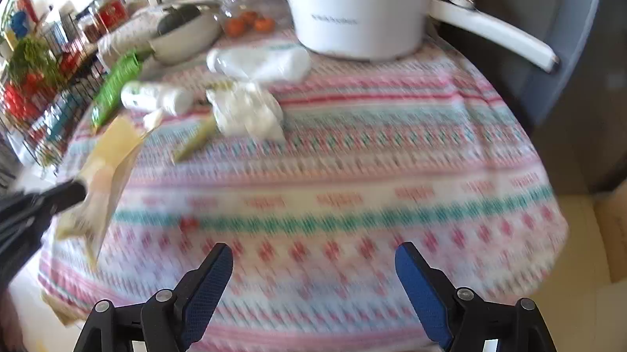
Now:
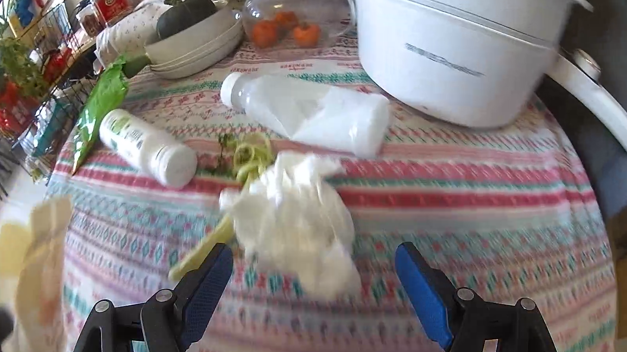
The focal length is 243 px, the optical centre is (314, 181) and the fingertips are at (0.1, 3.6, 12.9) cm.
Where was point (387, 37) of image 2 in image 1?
[306, 15]
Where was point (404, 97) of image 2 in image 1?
[320, 49]
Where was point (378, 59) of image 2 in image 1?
[302, 30]
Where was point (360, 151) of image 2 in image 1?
[288, 78]
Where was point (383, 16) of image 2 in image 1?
[302, 3]
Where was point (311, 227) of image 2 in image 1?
[253, 103]
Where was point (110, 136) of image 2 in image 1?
[130, 98]
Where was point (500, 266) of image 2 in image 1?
[389, 130]
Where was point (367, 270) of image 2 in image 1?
[290, 132]
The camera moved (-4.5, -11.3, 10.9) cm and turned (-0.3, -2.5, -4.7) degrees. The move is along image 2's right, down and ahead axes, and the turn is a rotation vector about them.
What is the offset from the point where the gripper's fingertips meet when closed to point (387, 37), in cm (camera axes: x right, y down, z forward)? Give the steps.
In image 1: (306, 15)
Lens distortion: too large to triangulate
Depth ~ 17.0 cm
Right of the camera ~ 6.1 cm
Down from the camera ~ -12.0 cm
From the fingertips = (right, down, depth) - fingertips = (6.1, -12.0, 17.0) - (0.1, 3.6, 12.9) = (6.0, -15.6, 4.1) cm
Between the fingers? no
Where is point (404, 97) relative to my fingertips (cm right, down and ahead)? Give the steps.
In image 1: (320, 49)
Lens distortion: too large to triangulate
Depth ~ 20.2 cm
Right of the camera ~ 8.2 cm
Down from the camera ~ -7.7 cm
From the fingertips = (right, down, depth) - fingertips = (8.2, -7.7, 20.2) - (0.1, 3.6, 12.9) = (8.1, -11.3, 7.3) cm
Between the fingers? no
